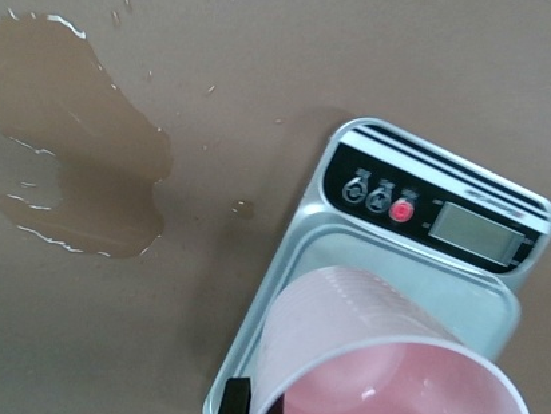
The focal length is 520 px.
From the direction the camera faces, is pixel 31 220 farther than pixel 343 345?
Yes

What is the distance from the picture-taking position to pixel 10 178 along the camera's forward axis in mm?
260

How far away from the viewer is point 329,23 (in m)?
0.26

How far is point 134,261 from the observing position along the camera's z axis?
0.29 meters

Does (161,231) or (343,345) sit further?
(161,231)

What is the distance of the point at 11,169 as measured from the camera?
10.17 inches

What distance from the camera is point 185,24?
24.8cm

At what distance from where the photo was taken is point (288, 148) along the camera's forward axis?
278 mm

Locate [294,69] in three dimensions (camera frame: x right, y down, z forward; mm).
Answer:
(10, -70, 264)

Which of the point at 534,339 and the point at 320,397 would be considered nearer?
the point at 320,397

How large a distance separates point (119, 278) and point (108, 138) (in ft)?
0.26

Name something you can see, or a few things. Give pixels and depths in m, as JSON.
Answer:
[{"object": "scale", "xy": [443, 223], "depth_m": 0.280}]

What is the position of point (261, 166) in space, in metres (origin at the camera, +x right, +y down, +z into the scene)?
(-0.007, -0.021, 0.279)

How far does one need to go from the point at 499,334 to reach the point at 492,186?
0.289 feet

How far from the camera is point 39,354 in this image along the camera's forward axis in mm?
296

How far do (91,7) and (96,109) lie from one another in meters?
0.05

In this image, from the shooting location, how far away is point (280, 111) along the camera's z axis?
0.27 metres

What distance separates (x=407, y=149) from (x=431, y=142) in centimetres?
3.1
